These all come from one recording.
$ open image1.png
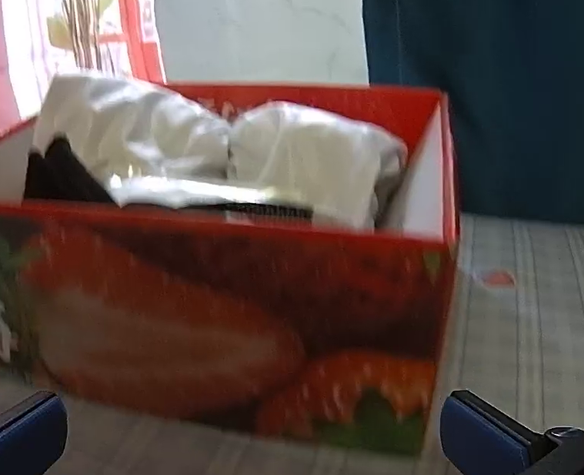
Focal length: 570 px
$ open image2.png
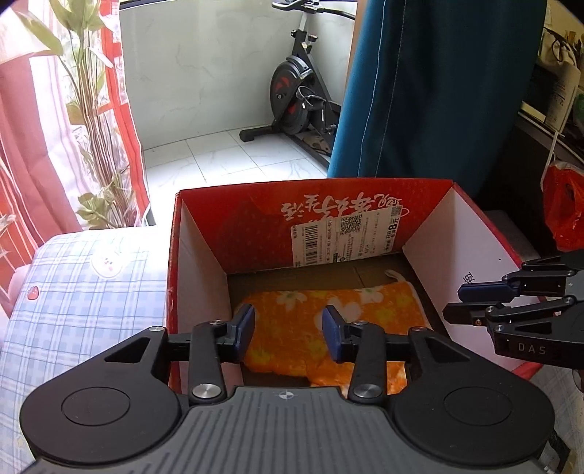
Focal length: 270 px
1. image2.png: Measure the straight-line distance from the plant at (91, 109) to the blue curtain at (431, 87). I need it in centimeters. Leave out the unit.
67.5
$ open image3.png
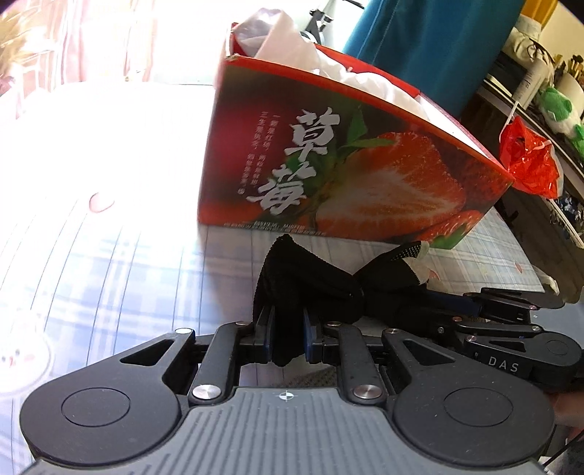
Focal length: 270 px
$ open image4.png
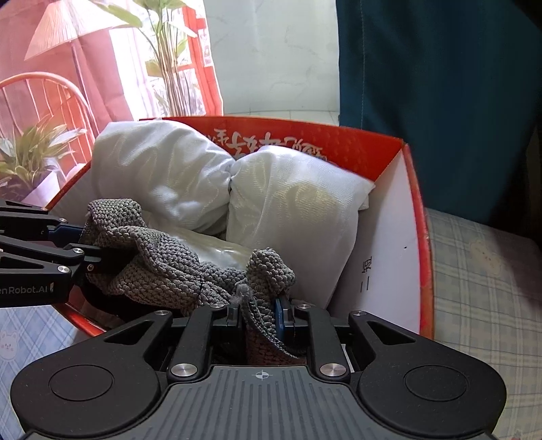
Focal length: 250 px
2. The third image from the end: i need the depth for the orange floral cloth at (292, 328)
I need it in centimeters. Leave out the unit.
25.1
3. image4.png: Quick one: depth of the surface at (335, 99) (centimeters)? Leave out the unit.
164.7
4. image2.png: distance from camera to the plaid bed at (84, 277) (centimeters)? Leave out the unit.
29.6
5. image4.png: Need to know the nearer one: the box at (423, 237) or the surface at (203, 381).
surface at (203, 381)
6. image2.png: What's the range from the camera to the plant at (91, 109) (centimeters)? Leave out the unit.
44.7
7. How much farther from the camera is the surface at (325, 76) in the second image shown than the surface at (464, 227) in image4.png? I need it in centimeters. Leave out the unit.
98.1
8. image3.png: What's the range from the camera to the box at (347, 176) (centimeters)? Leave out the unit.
18.8
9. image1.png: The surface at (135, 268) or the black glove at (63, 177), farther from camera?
black glove at (63, 177)
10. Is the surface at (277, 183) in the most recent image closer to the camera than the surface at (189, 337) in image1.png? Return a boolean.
True
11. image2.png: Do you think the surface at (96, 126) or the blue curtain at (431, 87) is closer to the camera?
blue curtain at (431, 87)
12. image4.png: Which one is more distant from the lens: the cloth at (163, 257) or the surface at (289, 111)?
surface at (289, 111)
